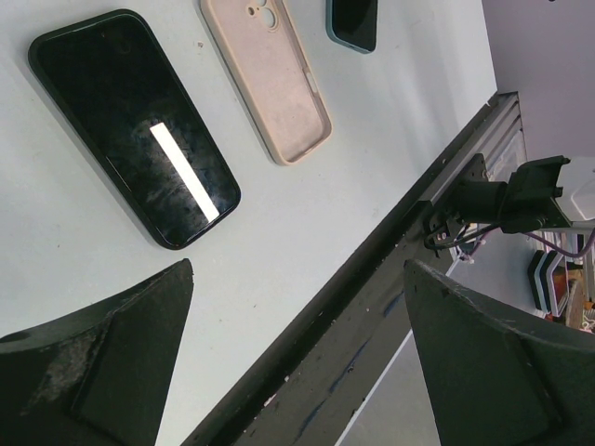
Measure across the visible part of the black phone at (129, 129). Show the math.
Physical size ≈ 7.5 cm
Opposite edges: (94, 154), (184, 91)
Apparent size = √((184 − 94)² + (154 − 91)²) = 110 px
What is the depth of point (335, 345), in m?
0.390
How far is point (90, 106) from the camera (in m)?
0.218
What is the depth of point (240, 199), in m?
0.294
